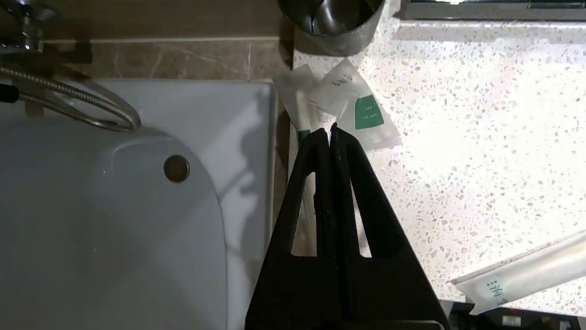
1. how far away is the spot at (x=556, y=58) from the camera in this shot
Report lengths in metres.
Maybe 0.313 m.
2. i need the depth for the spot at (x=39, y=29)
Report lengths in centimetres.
It's roughly 50.7 cm from the lens.
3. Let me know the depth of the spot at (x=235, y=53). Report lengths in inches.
Its depth is about 25.1 in.
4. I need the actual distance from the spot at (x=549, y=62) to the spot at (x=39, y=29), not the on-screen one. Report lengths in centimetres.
Best guess: 60.8 cm.
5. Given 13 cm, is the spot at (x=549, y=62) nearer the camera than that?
no
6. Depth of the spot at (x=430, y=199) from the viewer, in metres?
It's roughly 0.343 m from the lens.
